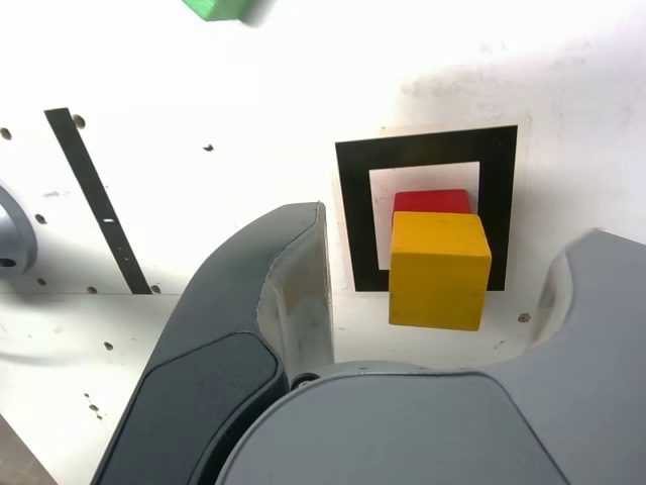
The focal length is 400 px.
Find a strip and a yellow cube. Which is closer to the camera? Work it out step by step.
Strip: at (59, 118), depth ≈ 25.8 cm
Yellow cube: at (440, 255), depth ≈ 16.4 cm
Depths: 16.4 < 25.8
Closer to the camera: yellow cube
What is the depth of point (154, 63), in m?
0.23
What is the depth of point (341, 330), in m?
0.30
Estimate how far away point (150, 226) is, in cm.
28.8
